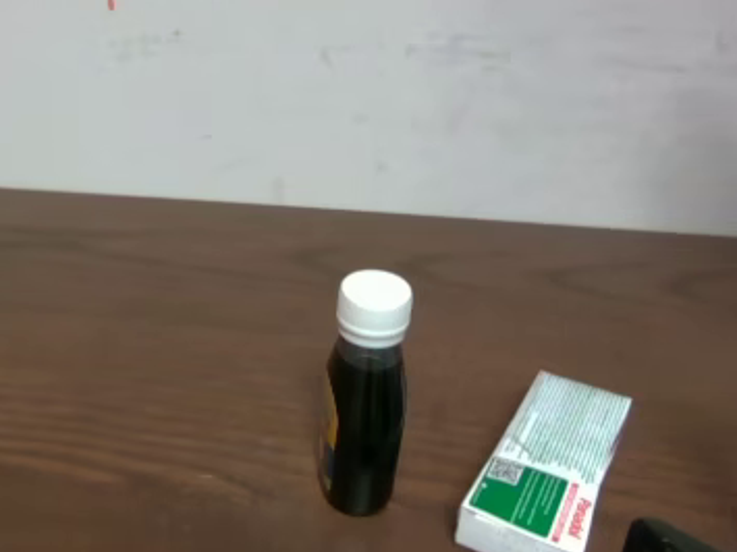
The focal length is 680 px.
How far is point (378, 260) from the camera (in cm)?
53.5
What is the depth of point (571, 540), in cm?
27.2
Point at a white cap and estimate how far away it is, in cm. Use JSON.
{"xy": [372, 293], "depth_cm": 26.7}
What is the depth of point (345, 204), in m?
0.61
